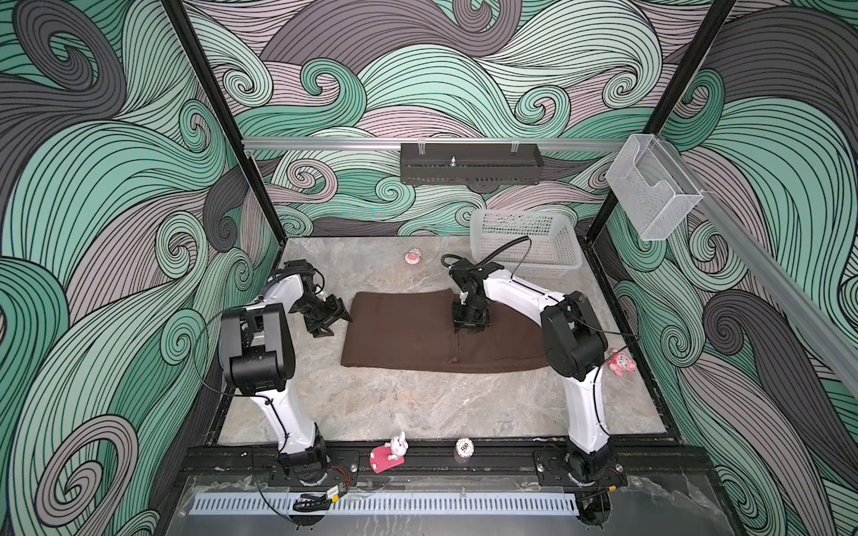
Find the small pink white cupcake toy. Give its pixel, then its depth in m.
(414, 257), 1.147 m
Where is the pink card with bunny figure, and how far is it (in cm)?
(390, 455), 72.1 cm
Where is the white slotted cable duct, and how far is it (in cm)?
(482, 503), 70.9 cm
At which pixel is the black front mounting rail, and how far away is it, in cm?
(652, 462), 76.7 cm
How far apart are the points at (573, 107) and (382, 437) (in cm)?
102.3
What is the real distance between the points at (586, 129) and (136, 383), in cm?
127.9
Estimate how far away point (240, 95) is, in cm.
88.7
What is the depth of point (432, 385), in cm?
88.3
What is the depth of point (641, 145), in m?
0.964
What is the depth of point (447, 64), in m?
0.834
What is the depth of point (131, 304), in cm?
63.3
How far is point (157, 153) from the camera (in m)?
0.699
